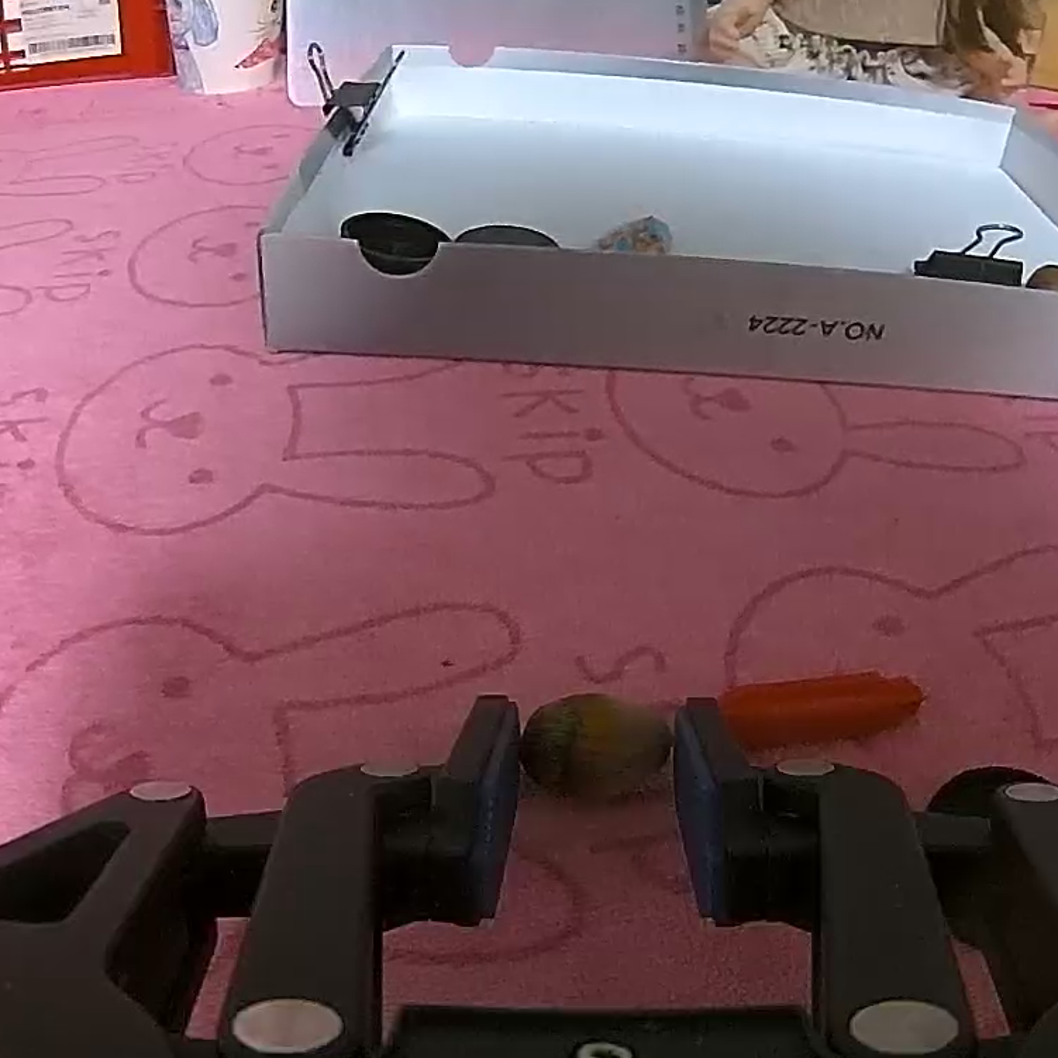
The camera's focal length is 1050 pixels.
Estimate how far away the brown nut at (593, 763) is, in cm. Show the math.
Real size ≈ 1.8 cm
Endpoints: (588, 801), (604, 694)
Size in the image = √((604 − 588)² + (801 − 694)²) = 108 px
Distance = focal length × real size ÷ size in the image = 1050 × 1.8 ÷ 108 = 17.5 cm
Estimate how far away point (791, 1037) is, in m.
0.060
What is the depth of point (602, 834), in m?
0.162
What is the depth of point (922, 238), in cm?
38.4
